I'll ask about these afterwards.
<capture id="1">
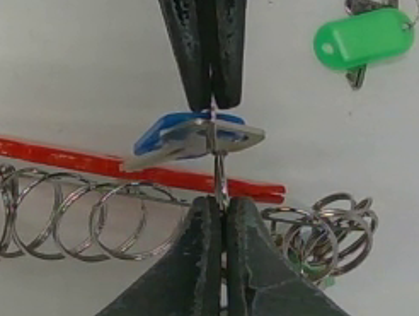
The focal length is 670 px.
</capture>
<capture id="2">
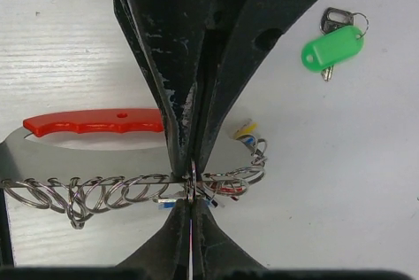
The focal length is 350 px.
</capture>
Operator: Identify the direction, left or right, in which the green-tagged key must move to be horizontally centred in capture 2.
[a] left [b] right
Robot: [a] left
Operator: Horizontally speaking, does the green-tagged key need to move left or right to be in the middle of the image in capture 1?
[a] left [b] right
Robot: [a] left
